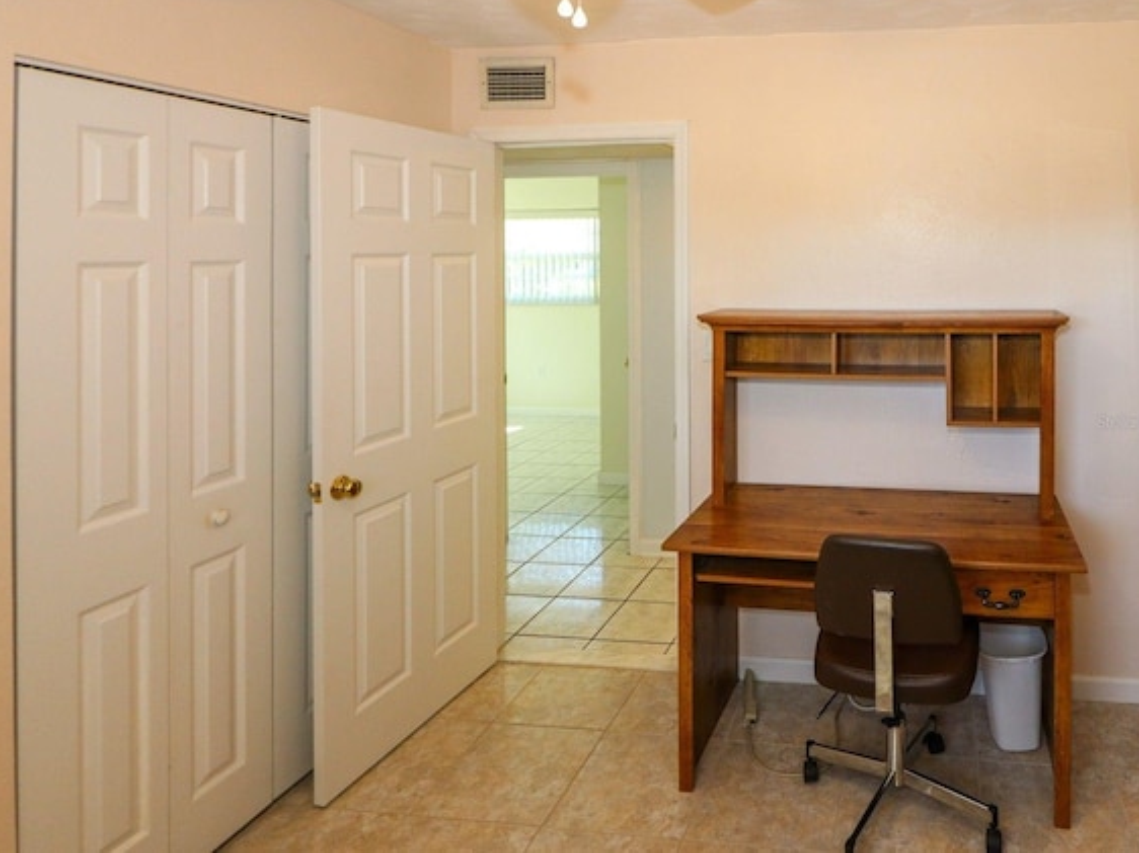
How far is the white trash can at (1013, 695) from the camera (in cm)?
393.4
